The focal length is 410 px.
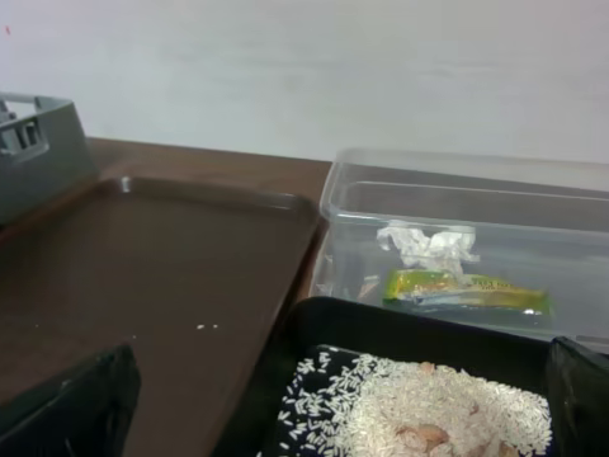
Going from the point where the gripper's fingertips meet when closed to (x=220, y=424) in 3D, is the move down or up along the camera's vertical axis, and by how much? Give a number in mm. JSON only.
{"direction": "down", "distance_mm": 88}

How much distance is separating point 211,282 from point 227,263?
0.100 ft

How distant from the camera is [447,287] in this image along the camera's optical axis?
33.7cm

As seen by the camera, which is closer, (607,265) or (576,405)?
(576,405)

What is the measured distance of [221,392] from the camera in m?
0.28

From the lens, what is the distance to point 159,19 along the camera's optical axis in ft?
1.91

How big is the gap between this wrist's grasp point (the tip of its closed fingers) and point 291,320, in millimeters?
208

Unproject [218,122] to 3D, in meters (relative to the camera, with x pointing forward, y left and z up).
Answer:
(0.638, 0.129, 0.162)

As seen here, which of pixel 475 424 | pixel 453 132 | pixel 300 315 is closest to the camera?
pixel 475 424

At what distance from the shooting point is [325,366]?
0.970 feet

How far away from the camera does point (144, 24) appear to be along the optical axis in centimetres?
59.3

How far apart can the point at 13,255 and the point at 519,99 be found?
59.4 cm

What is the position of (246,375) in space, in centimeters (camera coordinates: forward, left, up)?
(29.1, 4.0, -10.3)

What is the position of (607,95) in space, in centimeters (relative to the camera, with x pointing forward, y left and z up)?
(46.7, -36.5, 16.0)

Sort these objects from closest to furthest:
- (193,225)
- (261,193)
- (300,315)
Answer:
(300,315), (193,225), (261,193)

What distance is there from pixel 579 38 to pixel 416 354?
41.9 centimetres

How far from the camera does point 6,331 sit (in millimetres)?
334

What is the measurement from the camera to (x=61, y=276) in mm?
393

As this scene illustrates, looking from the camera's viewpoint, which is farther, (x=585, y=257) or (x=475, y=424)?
(x=585, y=257)

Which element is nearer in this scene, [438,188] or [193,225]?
[438,188]

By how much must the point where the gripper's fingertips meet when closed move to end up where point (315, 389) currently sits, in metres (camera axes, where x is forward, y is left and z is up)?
(0.185, -0.001, -0.074)

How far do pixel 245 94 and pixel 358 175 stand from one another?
0.30 metres

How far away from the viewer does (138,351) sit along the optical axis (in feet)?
1.03

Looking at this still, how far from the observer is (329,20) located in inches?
20.44

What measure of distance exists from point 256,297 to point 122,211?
0.23m

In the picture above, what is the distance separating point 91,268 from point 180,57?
348 mm

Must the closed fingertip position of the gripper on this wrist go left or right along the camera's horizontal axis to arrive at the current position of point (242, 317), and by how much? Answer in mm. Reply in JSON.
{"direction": "left", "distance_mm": 56}
